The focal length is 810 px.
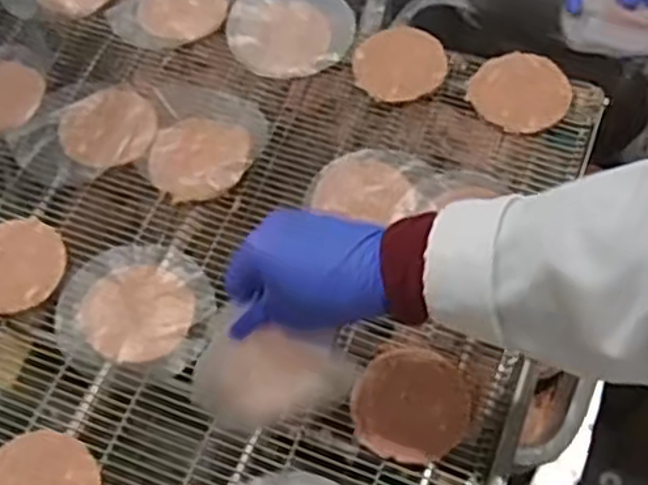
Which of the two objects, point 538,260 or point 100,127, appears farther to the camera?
point 100,127

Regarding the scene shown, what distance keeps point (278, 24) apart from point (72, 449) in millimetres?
431

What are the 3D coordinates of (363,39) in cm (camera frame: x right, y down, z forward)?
(3.7, -18.9, 75.5)

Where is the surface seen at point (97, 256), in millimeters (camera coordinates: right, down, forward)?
(-187, 12, 680)

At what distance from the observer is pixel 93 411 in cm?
61.6

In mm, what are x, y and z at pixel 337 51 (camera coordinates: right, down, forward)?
(13, -179, 759)

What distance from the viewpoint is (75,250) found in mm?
684

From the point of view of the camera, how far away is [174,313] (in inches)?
25.43

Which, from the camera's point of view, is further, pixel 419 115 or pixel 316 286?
pixel 419 115

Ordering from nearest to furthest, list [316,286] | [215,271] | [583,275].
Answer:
1. [583,275]
2. [316,286]
3. [215,271]

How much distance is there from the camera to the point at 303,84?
29.27 inches

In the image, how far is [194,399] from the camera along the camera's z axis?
61.5cm

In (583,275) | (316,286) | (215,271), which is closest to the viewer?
(583,275)

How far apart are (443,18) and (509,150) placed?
37.3 centimetres

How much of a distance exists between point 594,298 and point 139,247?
15.89 inches

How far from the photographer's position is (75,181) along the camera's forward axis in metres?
0.715

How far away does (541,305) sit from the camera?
42.5cm

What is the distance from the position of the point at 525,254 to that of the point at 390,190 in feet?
0.890

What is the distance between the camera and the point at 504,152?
27.97 inches

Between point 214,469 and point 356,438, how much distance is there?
0.105m

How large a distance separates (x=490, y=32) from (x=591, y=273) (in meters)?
0.683

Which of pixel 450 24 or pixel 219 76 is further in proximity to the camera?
pixel 450 24

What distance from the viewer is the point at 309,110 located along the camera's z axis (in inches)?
28.97
